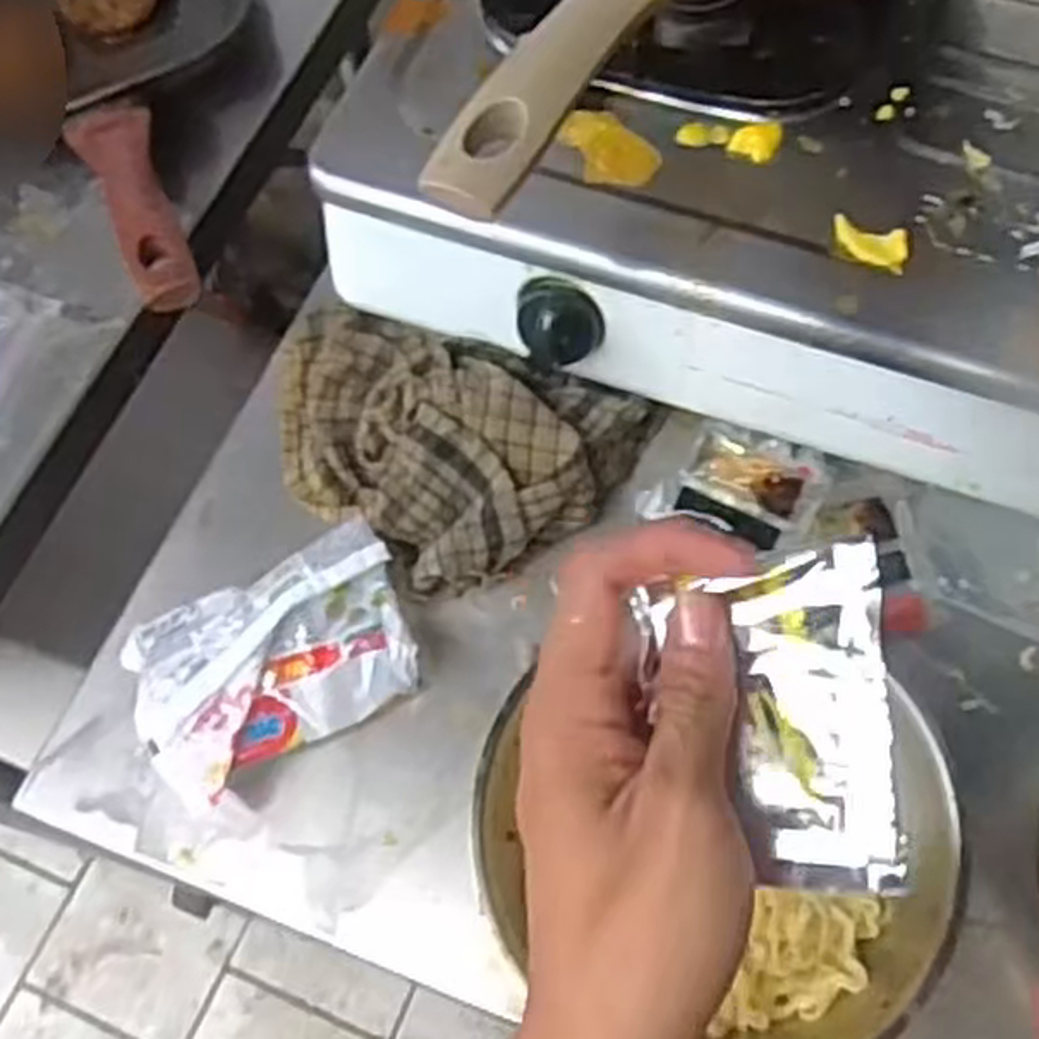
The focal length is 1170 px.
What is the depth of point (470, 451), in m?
0.574
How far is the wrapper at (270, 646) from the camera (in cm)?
55.5
